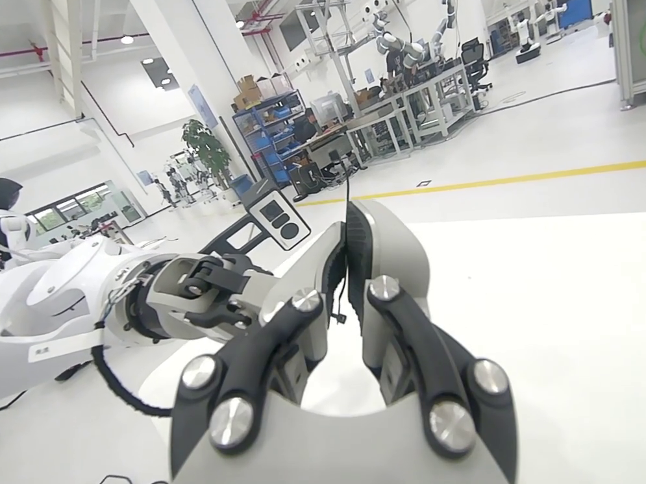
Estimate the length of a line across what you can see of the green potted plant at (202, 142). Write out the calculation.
Real span: about 133.5 cm
Edge pixels: (186, 122), (230, 177)
Span in the image = sqrt((230 - 186)^2 + (177 - 122)^2) = 70 px
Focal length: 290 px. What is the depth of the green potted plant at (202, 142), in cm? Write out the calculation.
Depth = focal length * real span / span in the image = 290 * 133.5 / 70 = 553.1 cm
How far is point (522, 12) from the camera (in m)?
5.741
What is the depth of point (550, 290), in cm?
37.2
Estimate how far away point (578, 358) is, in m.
0.288
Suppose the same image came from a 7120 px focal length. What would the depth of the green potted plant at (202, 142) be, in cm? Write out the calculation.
Depth = focal length * real span / span in the image = 7120 * 133.5 / 70 = 13578.9 cm
